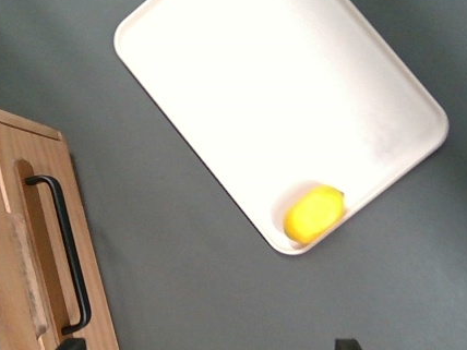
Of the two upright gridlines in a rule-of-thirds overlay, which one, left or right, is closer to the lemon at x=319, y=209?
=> right
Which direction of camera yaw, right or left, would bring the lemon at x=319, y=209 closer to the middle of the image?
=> right
